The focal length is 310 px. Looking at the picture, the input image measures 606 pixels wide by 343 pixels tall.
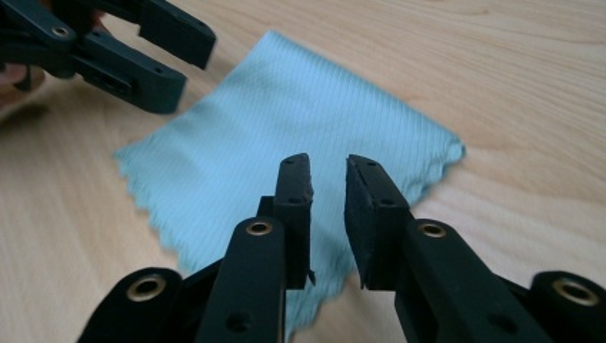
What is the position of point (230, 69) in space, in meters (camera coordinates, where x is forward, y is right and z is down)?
(0.209, -0.048, -0.069)

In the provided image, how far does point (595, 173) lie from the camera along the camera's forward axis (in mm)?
128

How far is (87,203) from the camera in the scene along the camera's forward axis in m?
0.158

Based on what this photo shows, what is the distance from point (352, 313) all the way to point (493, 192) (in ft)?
0.255

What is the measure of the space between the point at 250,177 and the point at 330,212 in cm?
4.6

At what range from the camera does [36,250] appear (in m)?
0.146

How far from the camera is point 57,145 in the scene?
189 millimetres

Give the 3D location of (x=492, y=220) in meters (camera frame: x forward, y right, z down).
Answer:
(0.123, 0.075, 0.020)

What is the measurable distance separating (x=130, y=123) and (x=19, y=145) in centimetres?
7.4

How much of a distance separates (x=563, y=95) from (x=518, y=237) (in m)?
0.089

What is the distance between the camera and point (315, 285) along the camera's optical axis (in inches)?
4.61

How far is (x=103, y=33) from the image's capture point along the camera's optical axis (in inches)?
5.43

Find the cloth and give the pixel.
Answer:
(286, 136)

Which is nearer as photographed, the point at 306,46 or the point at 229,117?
the point at 229,117

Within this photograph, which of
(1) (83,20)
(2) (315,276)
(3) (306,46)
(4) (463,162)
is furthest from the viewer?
(3) (306,46)

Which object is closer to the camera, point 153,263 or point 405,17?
point 153,263

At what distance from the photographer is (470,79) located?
0.171 m

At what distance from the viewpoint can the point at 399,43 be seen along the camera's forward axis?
0.199 meters
